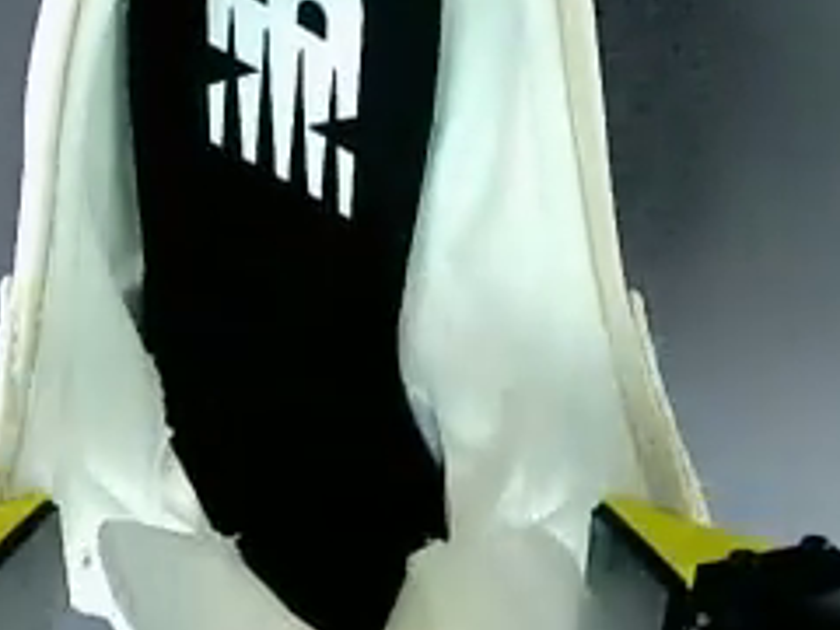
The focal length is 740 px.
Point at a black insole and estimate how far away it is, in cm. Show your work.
Pixel: (278, 187)
Edge pixels: (140, 236), (410, 233)
Size in pixels = √((410 − 140)² + (236 − 233)²) = 270 px
Real size ≈ 5.5 cm
Depth = focal length × real size ÷ size in pixels = 740 × 5.5 ÷ 270 = 15.1 cm
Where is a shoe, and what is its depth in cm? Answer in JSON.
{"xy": [561, 323], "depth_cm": 11.1}
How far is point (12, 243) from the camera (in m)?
0.19
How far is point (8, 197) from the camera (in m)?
0.18
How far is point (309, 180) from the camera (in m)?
0.14
